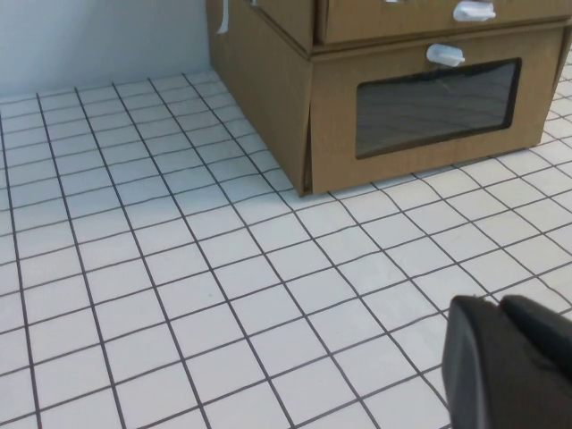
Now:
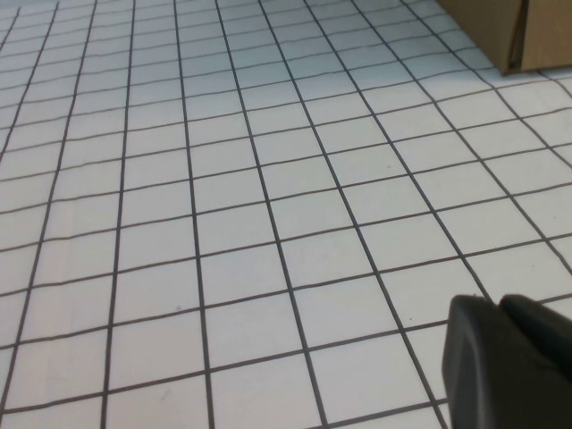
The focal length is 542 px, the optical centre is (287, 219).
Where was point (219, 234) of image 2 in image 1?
[57, 384]
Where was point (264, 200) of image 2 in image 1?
[99, 342]
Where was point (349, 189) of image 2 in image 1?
[177, 321]
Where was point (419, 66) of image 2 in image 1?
[234, 189]
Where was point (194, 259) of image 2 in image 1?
[34, 414]
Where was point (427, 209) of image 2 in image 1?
[242, 335]
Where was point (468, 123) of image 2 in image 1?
[274, 246]
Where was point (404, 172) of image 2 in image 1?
[223, 299]
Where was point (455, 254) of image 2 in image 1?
[263, 377]
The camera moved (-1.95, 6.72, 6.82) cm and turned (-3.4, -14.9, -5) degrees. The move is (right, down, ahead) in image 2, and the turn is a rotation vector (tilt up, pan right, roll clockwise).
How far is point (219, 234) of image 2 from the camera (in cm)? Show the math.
In image 1: (57, 384)
Lens distortion: small
With the camera's turn undone = (57, 384) rotated by (3.4, 14.9, 5) degrees = (201, 326)
Parallax in y = 326 - 234 = 92 px
Pixels from centre = 326 - 219 = 107 px
Depth = (focal length · move down - pixels from centre · move ahead) / parallax = (542 · 6.72 - 107 · 6.82) / 92 = (3642.24 - 729.74) / 92 = 2912.5 / 92 = 31.7 cm
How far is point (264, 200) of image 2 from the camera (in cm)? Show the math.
In image 1: (99, 342)
Lens distortion: small
With the camera's turn undone = (99, 342) rotated by (3.4, 14.9, 5) degrees = (240, 293)
Parallax in y = 293 - 200 = 93 px
Pixels from centre = 293 - 219 = 74 px
Depth = (focal length · move down - pixels from centre · move ahead) / parallax = (542 · 6.72 - 74 · 6.82) / 93 = (3642.24 - 504.68) / 93 = 3137.56 / 93 = 33.7 cm
